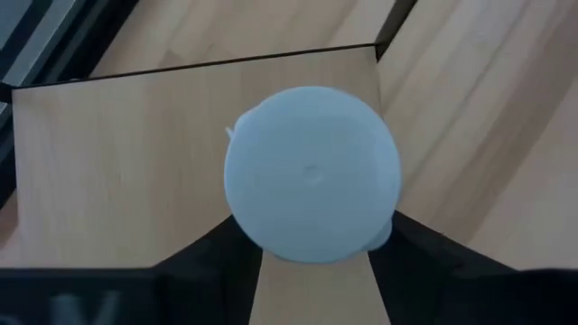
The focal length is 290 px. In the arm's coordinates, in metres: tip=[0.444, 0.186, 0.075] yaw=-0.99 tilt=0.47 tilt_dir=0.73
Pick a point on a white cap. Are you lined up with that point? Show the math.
White cap: pixel (313, 172)
Where the gripper would land: (317, 216)
Gap right in the picture ≈ -0.002 m
Gap up in the picture ≈ 0.012 m
Picture right, in the arm's axes = (cos(yaw), sin(yaw)) = (cos(-0.99), sin(-0.99)) = (0.549, -0.836)
Picture up, in the arm's axes = (-sin(yaw), cos(yaw)) = (0.836, 0.549)
Move = gap right × picture right + gap up × picture up = -0.002 × (0.549, -0.836) + 0.012 × (0.836, 0.549) = (0.009, 0.008) m
Goal = tip + move = (0.444, 0.186) + (0.009, 0.008) = (0.453, 0.194) m
Length of the move = √(0.009² + 0.008²) = 0.012 m
Lined up (within 0.02 m)? 0.012 < 0.02, so yes
